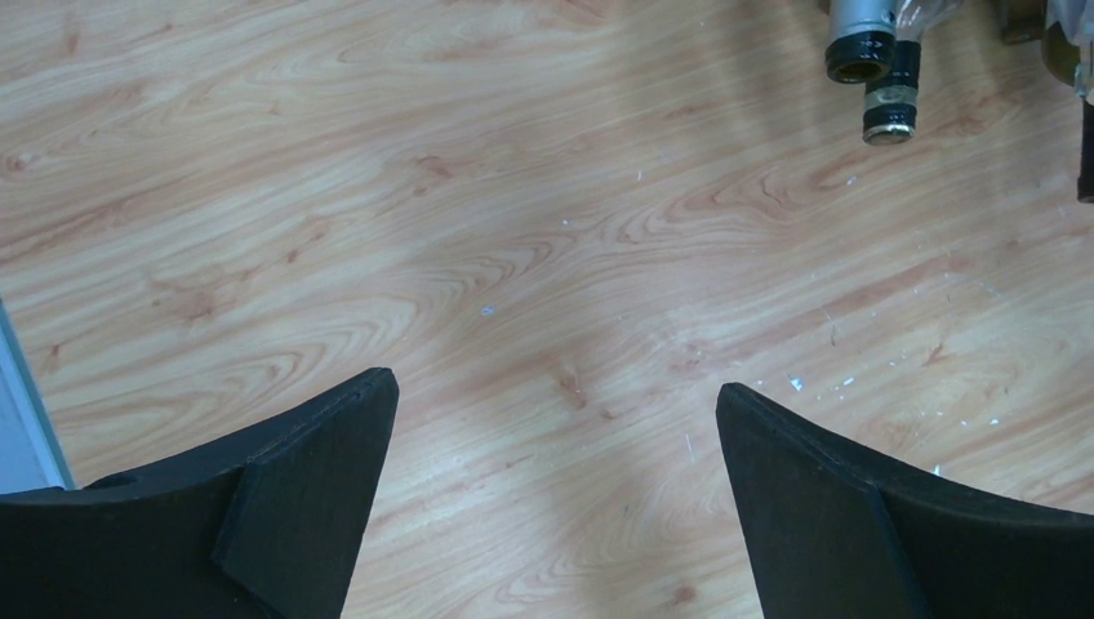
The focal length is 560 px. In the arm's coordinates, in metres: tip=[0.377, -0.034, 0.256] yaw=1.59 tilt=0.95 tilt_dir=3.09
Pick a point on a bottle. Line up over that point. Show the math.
Bottle: at (859, 50)
Where the gripper would land: (524, 367)
Offset right in the picture ≈ 0.142 m
Offset up in the picture ≈ 0.147 m
Picture right, in the arm's axes = (cos(yaw), sin(yaw)) = (cos(1.59), sin(1.59)) = (-0.019, 1.000)
Picture up, in the arm's axes = (-sin(yaw), cos(yaw)) = (-1.000, -0.019)
Move = offset right × picture right + offset up × picture up = 0.142 × (-0.019, 1.000) + 0.147 × (-1.000, -0.019) = (-0.150, 0.139) m
Goal = tip + move = (0.377, -0.034) + (-0.150, 0.139) = (0.227, 0.105) m
Distance to move = √((-0.150)² + 0.139²) = 0.205 m
Lined up before moving (within 0.02 m)? 0.205 ≥ 0.02, so no
